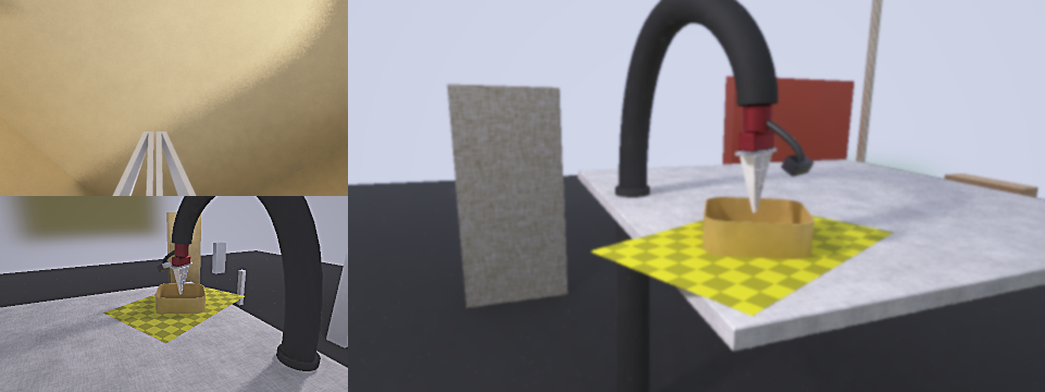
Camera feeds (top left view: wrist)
<question>How much approach distance remains between the fingertips and the bin at pixel (159, 55) in mm? Answer in JSON.</question>
<answer>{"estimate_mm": 45}</answer>
<question>The bin at pixel (159, 55) is the target. How far do I shift sideways and vertically to align in mm? Answer in JSON. Use signs: + is right and up.</question>
<answer>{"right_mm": 1, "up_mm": 2}</answer>
